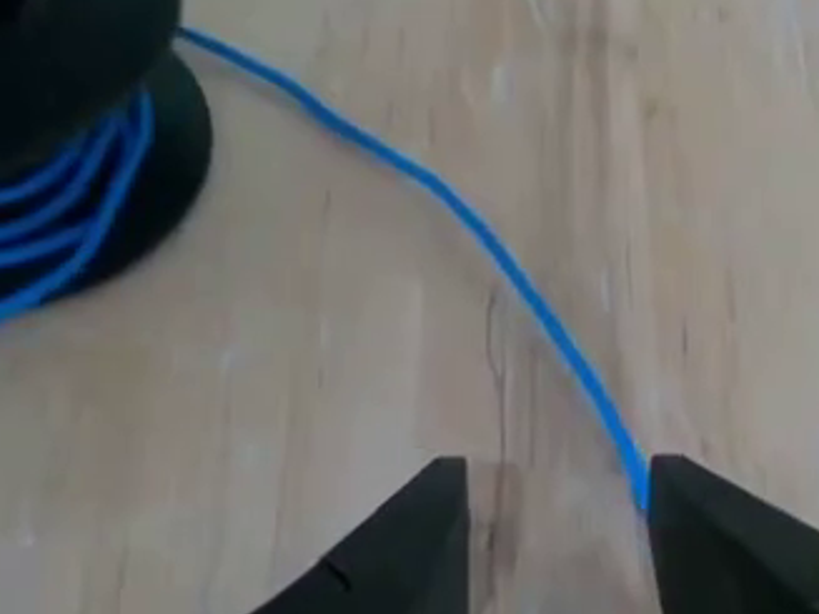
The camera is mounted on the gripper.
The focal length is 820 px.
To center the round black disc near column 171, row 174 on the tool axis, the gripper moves 6.4 cm left and 3.6 cm up.
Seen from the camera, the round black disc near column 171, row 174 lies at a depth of 14.3 cm.
